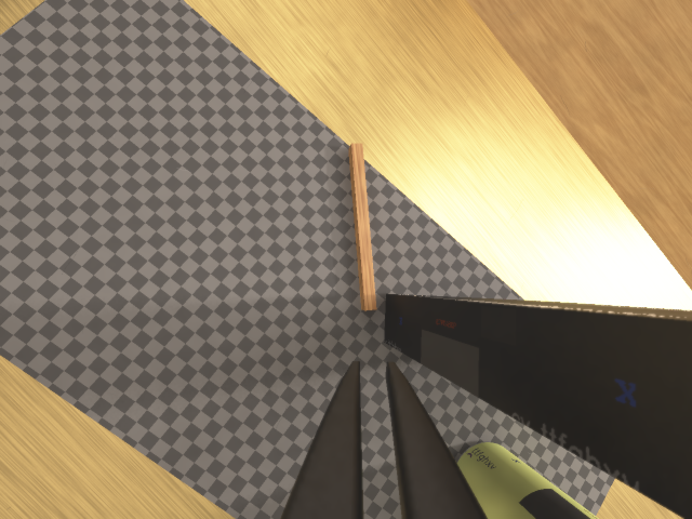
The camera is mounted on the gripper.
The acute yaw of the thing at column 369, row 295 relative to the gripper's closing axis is 84°.
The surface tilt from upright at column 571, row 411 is 0°.
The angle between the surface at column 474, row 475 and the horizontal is 90°.
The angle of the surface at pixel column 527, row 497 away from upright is 0°.
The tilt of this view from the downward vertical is 12°.
